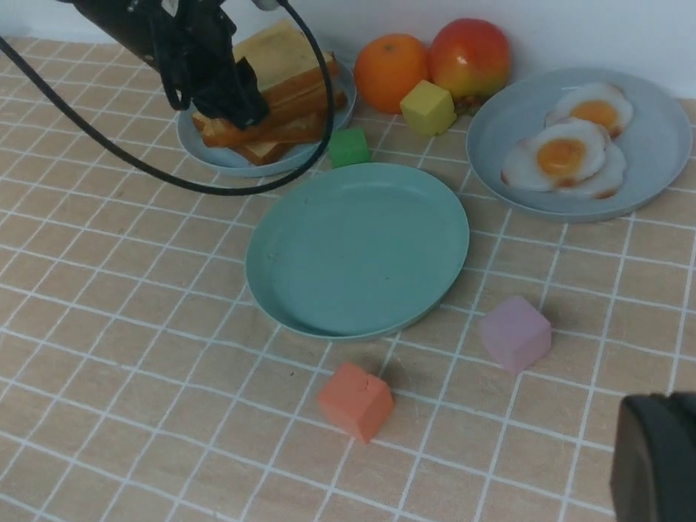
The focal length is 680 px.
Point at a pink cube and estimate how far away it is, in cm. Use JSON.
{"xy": [513, 328], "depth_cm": 46.0}
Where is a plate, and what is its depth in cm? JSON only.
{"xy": [357, 252], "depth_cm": 56.8}
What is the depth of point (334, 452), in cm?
46.3
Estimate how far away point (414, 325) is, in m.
0.518
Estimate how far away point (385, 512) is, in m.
0.432
